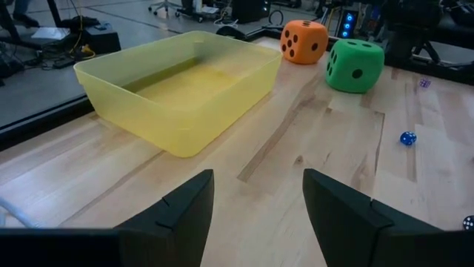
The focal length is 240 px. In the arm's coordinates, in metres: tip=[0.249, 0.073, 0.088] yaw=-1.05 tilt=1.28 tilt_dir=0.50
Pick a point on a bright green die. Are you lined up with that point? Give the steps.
Bright green die: pixel (356, 58)
Going straight down, the gripper lands: below the image
Gap right in the image ≈ 0.194 m
Gap up in the image ≈ 0.332 m
Image right, in the arm's axes = (cos(yaw), sin(yaw)) = (cos(-1.05), sin(-1.05)) = (0.498, -0.867)
Image up, in the arm's axes = (-sin(yaw), cos(yaw)) = (0.867, 0.498)
Move = gap right · image right + gap up · image up = 0.194 · (0.498, -0.867) + 0.332 · (0.867, 0.498) = (0.384, -0.003) m
New position = tip + move = (0.249, 0.073) + (0.384, -0.003) = (0.633, 0.070) m
Distance to move = √(0.384² + (-0.003)²) = 0.384 m
Lined up (within 0.02 m)? 0.384 ≥ 0.02, so no
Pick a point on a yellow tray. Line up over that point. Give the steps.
Yellow tray: pixel (173, 87)
Going straight down, the gripper lands: below the image
Gap right in the image ≈ -0.115 m
Gap up in the image ≈ 0.296 m
Image right, in the arm's axes = (cos(yaw), sin(yaw)) = (cos(-1.05), sin(-1.05)) = (0.498, -0.867)
Image up, in the arm's axes = (-sin(yaw), cos(yaw)) = (0.867, 0.498)
Move = gap right · image right + gap up · image up = -0.115 · (0.498, -0.867) + 0.296 · (0.867, 0.498) = (0.199, 0.247) m
New position = tip + move = (0.249, 0.073) + (0.199, 0.247) = (0.448, 0.320) m
Distance to move = √(0.199² + 0.247²) = 0.317 m
Lined up already (within 0.02 m)? 0.317 ≥ 0.02, so no
